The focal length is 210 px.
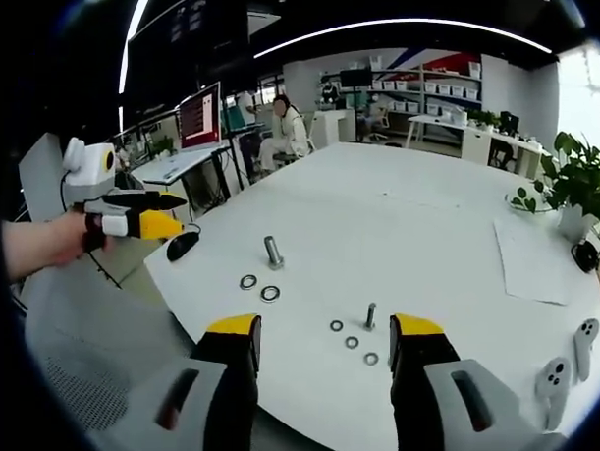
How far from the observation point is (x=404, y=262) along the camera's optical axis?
1.134 feet

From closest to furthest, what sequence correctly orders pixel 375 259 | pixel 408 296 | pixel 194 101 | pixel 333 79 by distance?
pixel 408 296
pixel 375 259
pixel 194 101
pixel 333 79

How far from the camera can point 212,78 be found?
350.5 centimetres

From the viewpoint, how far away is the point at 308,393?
194mm

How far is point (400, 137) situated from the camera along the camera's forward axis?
4473 mm

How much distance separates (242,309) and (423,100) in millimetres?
5782

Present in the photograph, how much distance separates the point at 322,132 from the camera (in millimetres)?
3516

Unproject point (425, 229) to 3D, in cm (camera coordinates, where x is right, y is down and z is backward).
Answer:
(28.5, 0.9, -41.1)

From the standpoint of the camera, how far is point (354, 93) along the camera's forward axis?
348.8 centimetres

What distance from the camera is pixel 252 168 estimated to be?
3131mm

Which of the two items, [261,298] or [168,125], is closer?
[261,298]

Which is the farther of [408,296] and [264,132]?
[264,132]

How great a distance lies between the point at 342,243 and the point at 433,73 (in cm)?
576.3

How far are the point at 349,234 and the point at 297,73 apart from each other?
673.0 cm

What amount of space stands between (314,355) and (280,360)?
4.8 cm

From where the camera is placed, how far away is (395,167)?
2.458ft

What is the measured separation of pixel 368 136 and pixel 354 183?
4292 millimetres

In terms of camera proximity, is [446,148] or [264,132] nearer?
[264,132]

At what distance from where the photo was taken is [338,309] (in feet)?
0.97

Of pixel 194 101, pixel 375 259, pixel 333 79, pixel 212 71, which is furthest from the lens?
pixel 333 79

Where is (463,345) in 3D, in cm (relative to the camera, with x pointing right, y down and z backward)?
(22.4, 17.0, -18.6)

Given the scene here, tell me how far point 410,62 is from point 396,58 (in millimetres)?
427

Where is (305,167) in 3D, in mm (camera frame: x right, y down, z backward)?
(23, -248, -866)
